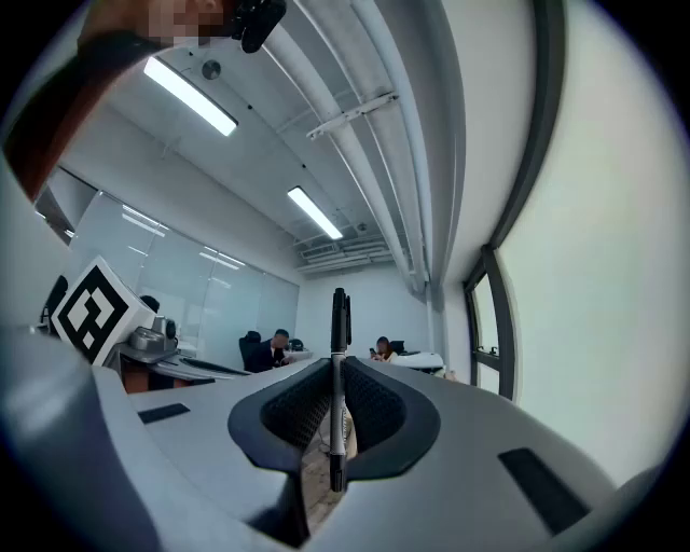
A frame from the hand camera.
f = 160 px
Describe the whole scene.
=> A wide fisheye view shows an office with strip lights and large pipes along the ceiling. A gripper in the foreground has an upright pen-like object between its fingers, and two people are seated in the background. There are glossy panels along the left wall and a bright window on the right.
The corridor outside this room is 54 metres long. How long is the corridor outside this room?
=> The corridor is 54 metres long.
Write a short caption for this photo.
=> A gripper holds a pen-like object upright in an office where people are seated.
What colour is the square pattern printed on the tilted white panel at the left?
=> Black
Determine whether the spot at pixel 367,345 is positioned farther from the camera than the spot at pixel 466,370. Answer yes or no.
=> yes
